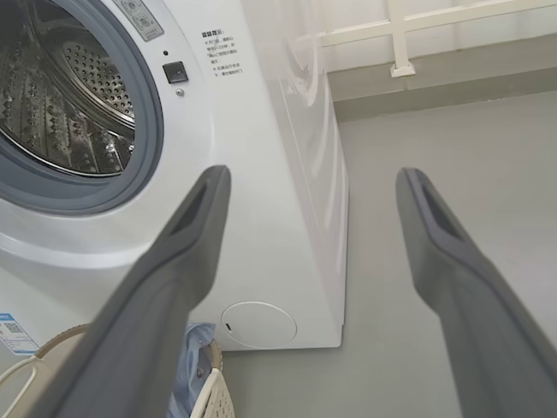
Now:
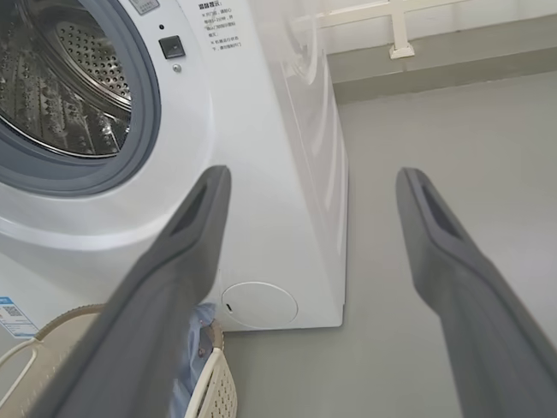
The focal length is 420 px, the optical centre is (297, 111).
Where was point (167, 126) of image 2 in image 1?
[169, 147]
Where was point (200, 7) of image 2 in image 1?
[203, 35]
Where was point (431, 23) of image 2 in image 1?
[432, 42]
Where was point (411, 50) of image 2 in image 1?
[411, 68]
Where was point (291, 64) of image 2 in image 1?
[290, 83]
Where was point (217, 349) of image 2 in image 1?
[216, 370]
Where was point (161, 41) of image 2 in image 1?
[165, 66]
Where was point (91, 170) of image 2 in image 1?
[95, 189]
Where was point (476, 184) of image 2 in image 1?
[476, 204]
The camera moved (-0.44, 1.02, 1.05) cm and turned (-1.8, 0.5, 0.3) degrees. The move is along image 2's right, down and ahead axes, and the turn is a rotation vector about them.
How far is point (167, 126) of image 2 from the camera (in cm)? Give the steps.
Match in image 1: (169, 147)
Lens distortion: small
Corrected for the turn = (169, 147) rotated by (1.8, -0.5, -0.3) degrees = (165, 134)
Disparity in y = 134 - 126 = 8 px, too small to triangulate
Estimated depth ~ 46.8 cm
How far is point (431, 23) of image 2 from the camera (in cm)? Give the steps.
Match in image 1: (432, 42)
Lens distortion: small
Corrected for the turn = (432, 42) rotated by (1.8, -0.5, -0.3) degrees = (428, 28)
Disparity in y = 28 - 23 = 5 px, too small to triangulate
Estimated depth ~ 128.9 cm
